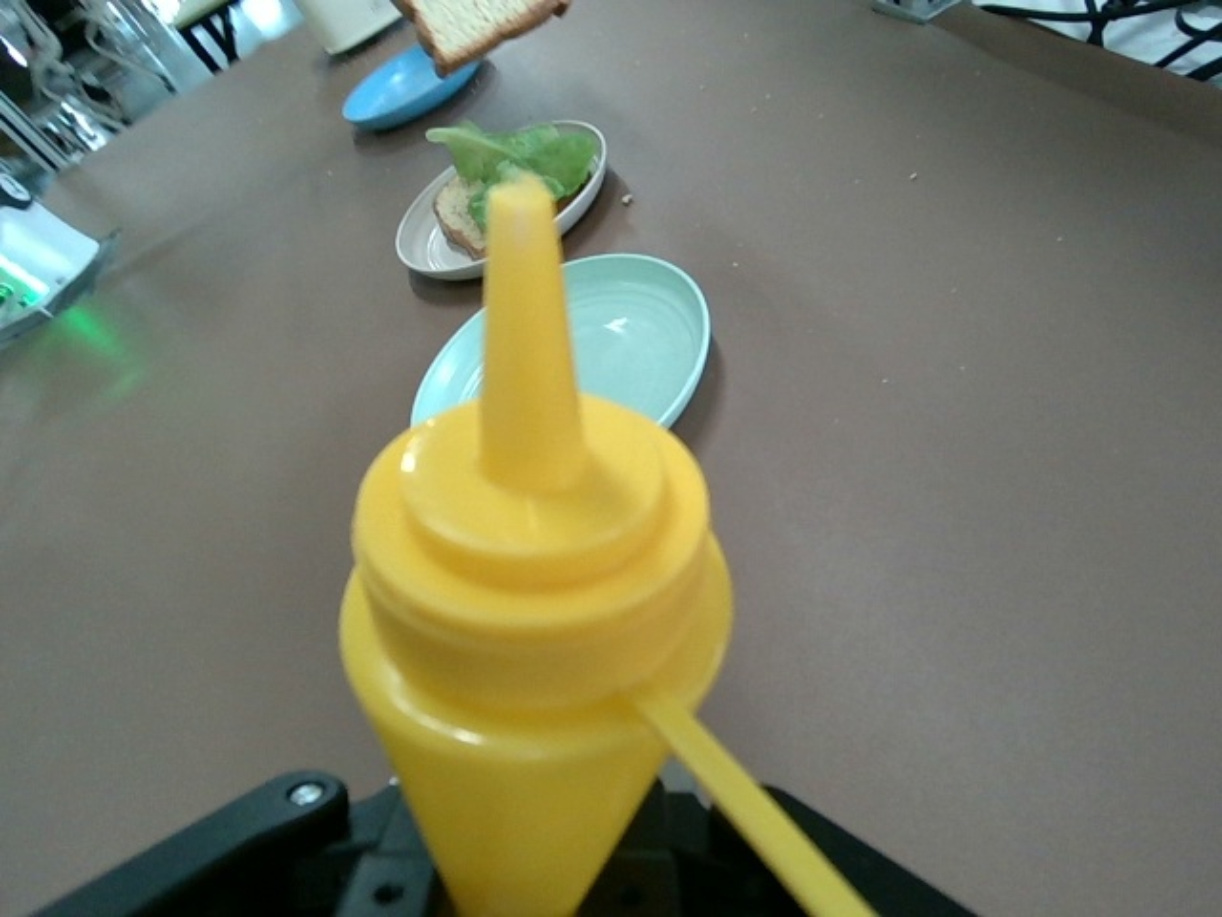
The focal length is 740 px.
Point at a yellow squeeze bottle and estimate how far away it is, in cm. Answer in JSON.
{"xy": [537, 616], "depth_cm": 6.8}
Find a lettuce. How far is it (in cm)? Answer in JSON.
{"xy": [558, 157], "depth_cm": 58.2}
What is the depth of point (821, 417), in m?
0.38
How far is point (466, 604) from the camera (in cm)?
6.7
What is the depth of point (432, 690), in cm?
7.3
